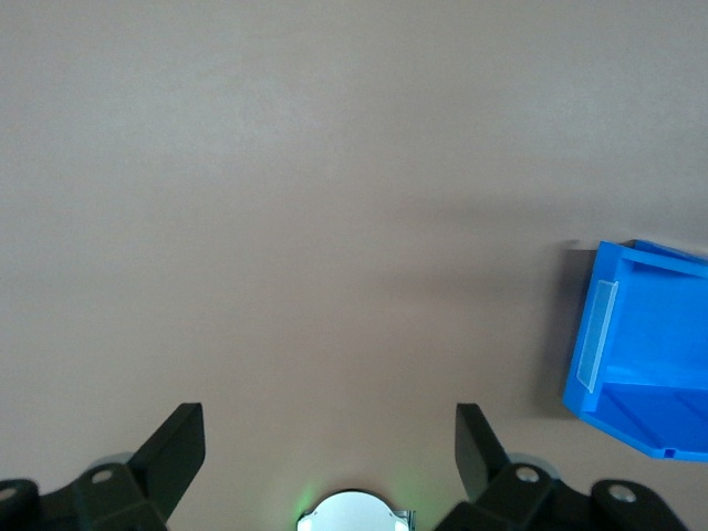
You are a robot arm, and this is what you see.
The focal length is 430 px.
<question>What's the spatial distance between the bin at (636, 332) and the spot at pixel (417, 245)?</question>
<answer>Estimated: 0.353 m.</answer>
